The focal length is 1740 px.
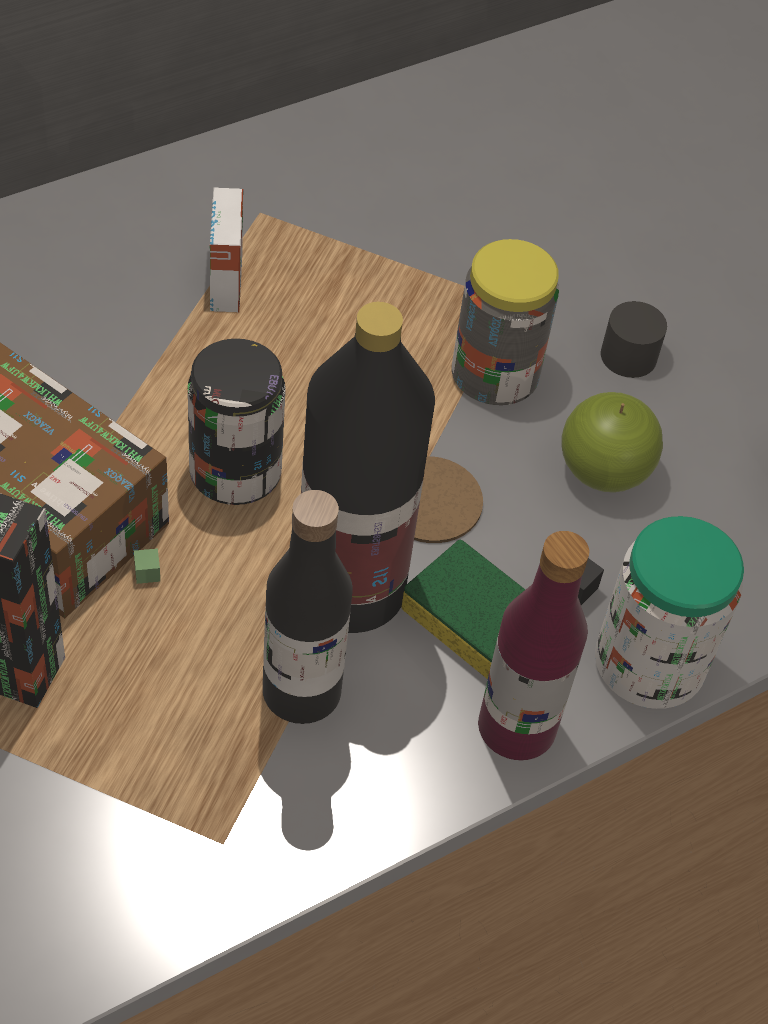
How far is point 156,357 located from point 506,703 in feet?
1.548

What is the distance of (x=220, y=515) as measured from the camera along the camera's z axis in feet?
4.626

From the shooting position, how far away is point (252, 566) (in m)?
1.383

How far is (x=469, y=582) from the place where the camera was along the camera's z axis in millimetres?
1352

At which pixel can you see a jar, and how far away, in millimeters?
(236,421), 1328 millimeters

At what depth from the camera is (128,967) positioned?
1.180m

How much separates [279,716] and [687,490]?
408mm

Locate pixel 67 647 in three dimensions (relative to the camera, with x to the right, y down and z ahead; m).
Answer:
(-0.241, 0.103, 1.325)

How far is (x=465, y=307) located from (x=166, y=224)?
0.329 metres

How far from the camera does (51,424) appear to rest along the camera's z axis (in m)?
1.340

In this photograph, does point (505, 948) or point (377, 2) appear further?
point (505, 948)

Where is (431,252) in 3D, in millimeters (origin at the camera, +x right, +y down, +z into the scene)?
(44, -240, 1606)

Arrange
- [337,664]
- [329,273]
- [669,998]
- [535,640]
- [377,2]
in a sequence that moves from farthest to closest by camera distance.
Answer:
[669,998]
[377,2]
[329,273]
[337,664]
[535,640]

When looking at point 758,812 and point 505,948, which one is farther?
point 758,812

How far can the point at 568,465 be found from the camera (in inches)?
56.48

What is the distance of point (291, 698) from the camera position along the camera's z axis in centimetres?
127.4

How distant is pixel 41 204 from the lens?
5.265 feet

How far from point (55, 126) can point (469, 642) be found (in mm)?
672
